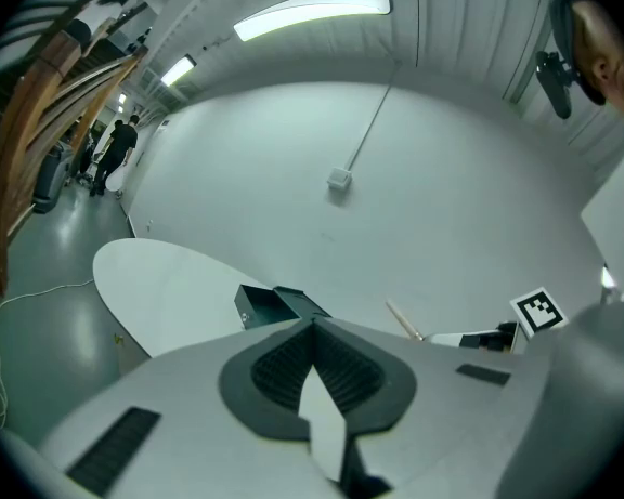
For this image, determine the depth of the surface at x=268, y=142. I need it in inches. Estimated at 36.2 in.
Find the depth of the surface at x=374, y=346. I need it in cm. 7.3 cm from the camera.
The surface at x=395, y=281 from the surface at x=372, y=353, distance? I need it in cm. I get 60.6 cm.
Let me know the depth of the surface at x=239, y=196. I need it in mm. Around 904 mm.
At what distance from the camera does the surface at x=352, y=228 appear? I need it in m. Maybe 0.674 m.
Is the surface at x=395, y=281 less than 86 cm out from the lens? yes
